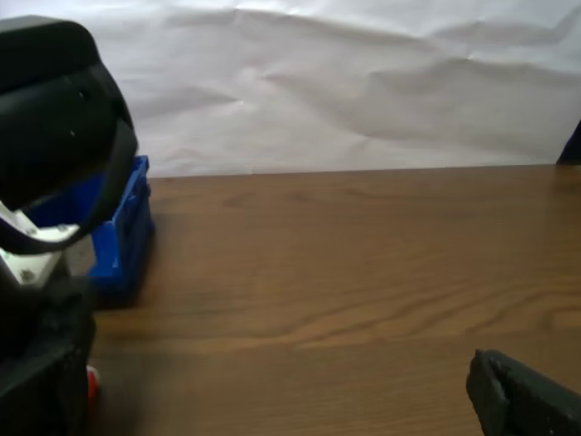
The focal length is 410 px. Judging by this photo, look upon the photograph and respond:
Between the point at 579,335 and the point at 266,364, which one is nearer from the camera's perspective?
the point at 266,364

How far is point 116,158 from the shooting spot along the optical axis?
0.449 feet

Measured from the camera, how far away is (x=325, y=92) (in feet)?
1.827

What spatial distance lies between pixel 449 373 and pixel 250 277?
19.2 cm

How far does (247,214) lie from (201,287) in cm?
14.7

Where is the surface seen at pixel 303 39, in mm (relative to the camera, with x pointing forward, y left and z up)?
(519, -15, 223)

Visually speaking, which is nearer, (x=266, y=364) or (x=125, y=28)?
(x=266, y=364)

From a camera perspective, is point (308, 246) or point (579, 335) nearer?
point (579, 335)

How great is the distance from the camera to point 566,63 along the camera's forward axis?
1.915 feet

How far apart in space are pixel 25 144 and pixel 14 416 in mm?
82

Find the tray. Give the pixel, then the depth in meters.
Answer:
[126,233], 0.363 meters

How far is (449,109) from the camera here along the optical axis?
59.8cm

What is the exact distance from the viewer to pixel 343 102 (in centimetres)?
56.8

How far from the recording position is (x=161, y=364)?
0.304 metres

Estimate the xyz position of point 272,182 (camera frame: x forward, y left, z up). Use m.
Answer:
(0.599, 0.026, 0.052)

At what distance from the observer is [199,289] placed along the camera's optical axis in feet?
1.256

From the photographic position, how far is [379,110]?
1.911 feet

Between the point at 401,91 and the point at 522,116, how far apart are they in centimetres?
19.8
